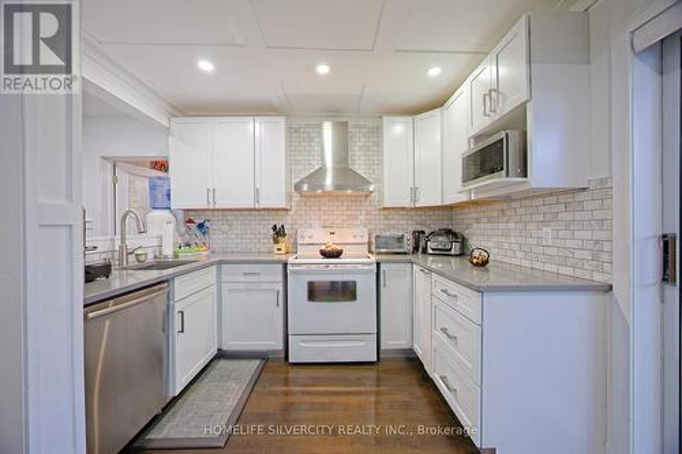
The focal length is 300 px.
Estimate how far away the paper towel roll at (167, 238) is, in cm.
291.8
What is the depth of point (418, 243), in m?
3.252
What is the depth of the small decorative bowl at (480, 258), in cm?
222.1
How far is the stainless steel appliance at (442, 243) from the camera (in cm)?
303.3
